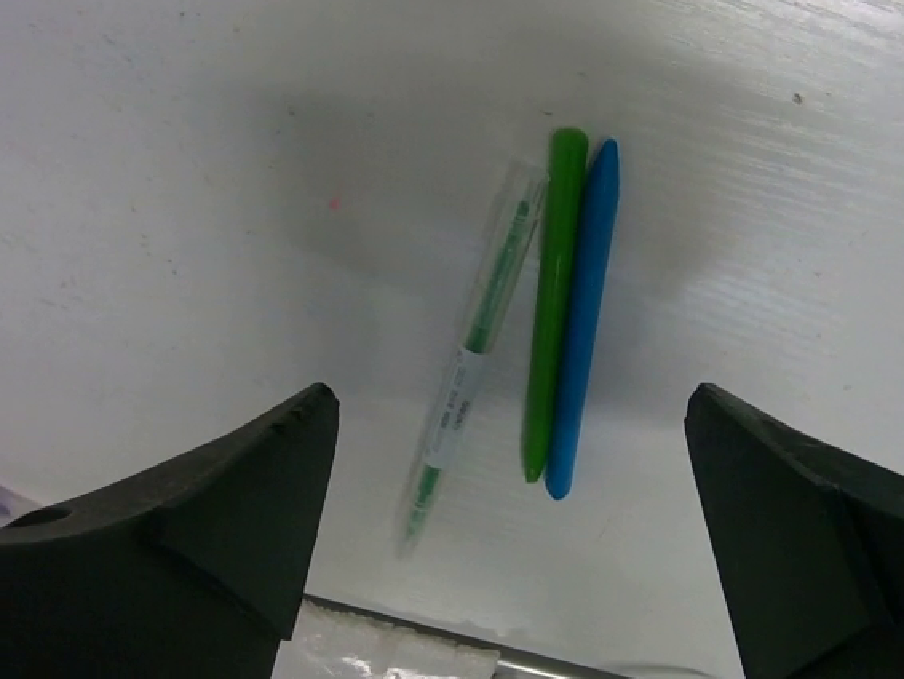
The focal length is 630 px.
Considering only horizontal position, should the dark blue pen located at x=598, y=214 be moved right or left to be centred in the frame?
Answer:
Left
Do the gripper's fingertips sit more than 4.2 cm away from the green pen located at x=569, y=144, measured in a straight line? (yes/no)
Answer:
Yes
